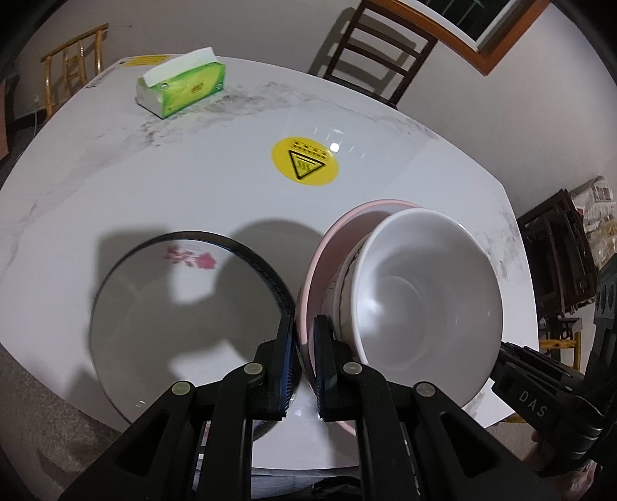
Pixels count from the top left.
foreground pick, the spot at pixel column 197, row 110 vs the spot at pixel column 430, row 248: the spot at pixel column 430, row 248
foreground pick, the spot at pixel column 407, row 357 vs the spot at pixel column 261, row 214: the spot at pixel column 407, row 357
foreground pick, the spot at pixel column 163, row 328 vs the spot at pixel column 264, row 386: the spot at pixel column 264, row 386
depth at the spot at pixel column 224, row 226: 24.7 cm
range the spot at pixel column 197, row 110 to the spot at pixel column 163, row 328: 33.5 cm
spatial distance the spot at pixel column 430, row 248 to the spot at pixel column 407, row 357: 8.3 cm
